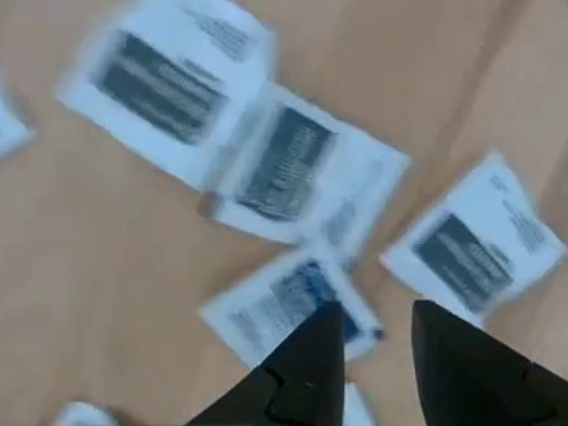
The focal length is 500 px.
> From the camera's point of view, is the surface at column 67, row 355 more than 9.6 cm away? Write 1 for yes and 0 for no.
1
> the depth at the surface at column 565, row 320? (in centimeters) Just the number.
18.4
> Give the depth of the surface at column 226, row 372 relative to the camera. (in centimeters) Just the number.
17.7
> Give me the depth of the surface at column 147, row 241. (in centimeters) Just the number.
16.8
> Range to the surface at column 182, row 207? (in centimeters) Just the number.
16.7
> What's the depth of the surface at column 27, row 226 in this frame? (in centimeters) Just the number.
16.5
> How far away does the surface at column 440, row 28 sit from the point where this was shot? (in centimeters) Just the number.
16.5
> Please compute the straight-line distance between the surface at column 182, row 207 and the surface at column 565, row 320. (in centimeters) Just the number.
15.0
